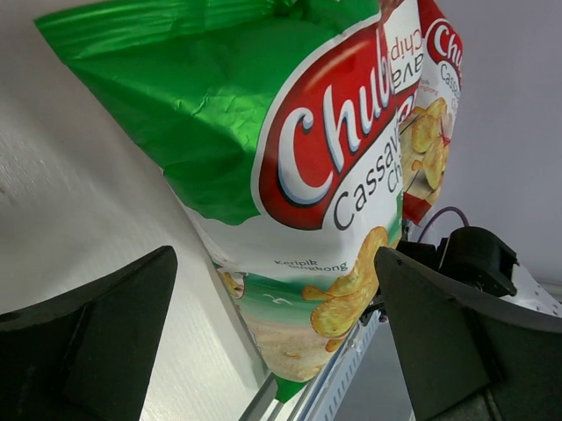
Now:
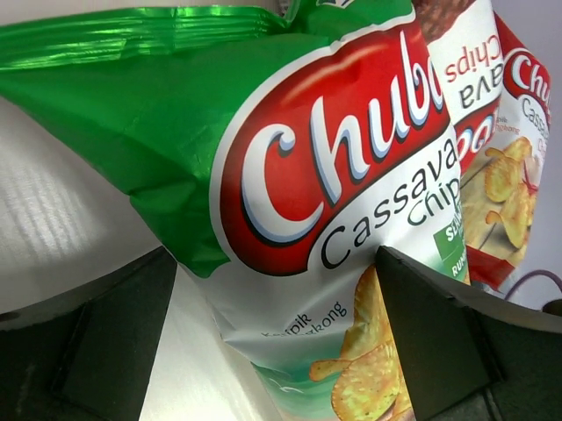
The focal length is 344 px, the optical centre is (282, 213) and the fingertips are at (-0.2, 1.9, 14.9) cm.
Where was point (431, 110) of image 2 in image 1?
[390, 95]
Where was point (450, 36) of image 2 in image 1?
[386, 27]
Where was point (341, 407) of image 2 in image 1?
[316, 321]
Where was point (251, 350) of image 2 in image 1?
[261, 271]
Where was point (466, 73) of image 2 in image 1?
[397, 59]
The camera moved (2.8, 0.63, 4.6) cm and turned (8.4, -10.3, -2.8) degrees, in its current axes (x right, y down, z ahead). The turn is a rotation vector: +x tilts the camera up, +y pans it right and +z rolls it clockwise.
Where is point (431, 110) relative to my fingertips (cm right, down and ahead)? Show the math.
Same point in image 1: (390, 95)
Lens distortion: small
Without the rotation = (390, 95) rotated by (-8.4, 10.3, 2.8) degrees = (462, 149)
Disparity in y = 149 - 110 = 39 px
Pixels from centre = 149 - 213 = -64 px
Depth = (focal length × move down - pixels from centre × move ahead) / disparity = (344 × 0.63 - (-64) × 4.6) / 39 = (216.72 - (-294.4)) / 39 = 511.12 / 39 = 13.1 cm
Right of the camera = (x - centre x) × depth / focal length = (431 - 282) × 13.1 / 344 = 5.7 cm
Down from the camera = (y - centre y) × depth / focal length = (110 - 213) × 13.1 / 344 = -3.9 cm
Offset = (right, down, depth) - fingertips = (5.7, -3.9, 13.1) - (-0.2, 1.9, 14.9) = (5.9, -5.8, -1.8) cm
Between the fingers? no
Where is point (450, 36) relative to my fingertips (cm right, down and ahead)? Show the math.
Same point in image 1: (386, 27)
Lens distortion: small
Without the rotation = (386, 27) rotated by (-8.4, 10.3, 2.8) degrees = (457, 84)
Disparity in y = 84 - 36 = 48 px
Pixels from centre = 84 - 213 = -129 px
Depth = (focal length × move down - pixels from centre × move ahead) / disparity = (344 × 0.63 - (-129) × 4.6) / 48 = (216.72 - (-593.4)) / 48 = 810.12 / 48 = 16.9 cm
Right of the camera ≈ 8.4 cm
Down from the camera ≈ -8.9 cm
Offset = (right, down, depth) - fingertips = (8.4, -8.9, 16.9) - (-0.2, 1.9, 14.9) = (8.6, -10.8, 2.0) cm
Between the fingers? no
